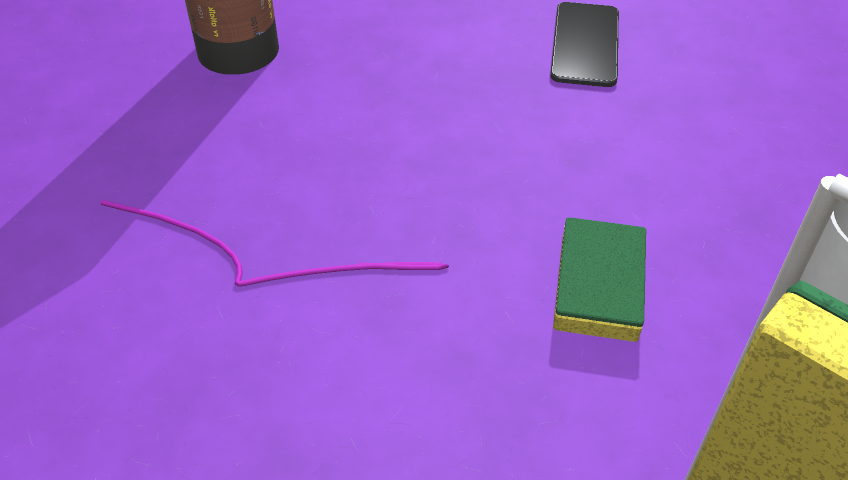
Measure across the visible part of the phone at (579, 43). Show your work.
True size ≈ 6.7 cm
Endpoints: (554, 41), (617, 47)
Size in pixels = √((617 - 554)² + (47 - 41)²) = 63 px
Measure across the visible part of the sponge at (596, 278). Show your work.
True size ≈ 6.7 cm
Endpoints: (559, 274), (644, 284)
Size in pixels = √((644 - 559)² + (284 - 274)²) = 86 px
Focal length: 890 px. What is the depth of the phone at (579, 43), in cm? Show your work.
Distance from the camera = focal length · true size / size in pixels = 890 · 6.7 / 63 = 94.7 cm
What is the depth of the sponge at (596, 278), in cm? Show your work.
Distance from the camera = focal length · true size / size in pixels = 890 · 6.7 / 86 = 69.3 cm
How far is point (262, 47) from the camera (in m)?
0.931
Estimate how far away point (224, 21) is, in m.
0.891
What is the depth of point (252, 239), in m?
0.780
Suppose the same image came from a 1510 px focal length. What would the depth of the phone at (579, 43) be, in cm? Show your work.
Distance from the camera = focal length · true size / size in pixels = 1510 · 6.7 / 63 = 160.6 cm
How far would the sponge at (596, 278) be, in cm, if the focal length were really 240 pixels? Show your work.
Distance from the camera = focal length · true size / size in pixels = 240 · 6.7 / 86 = 18.7 cm
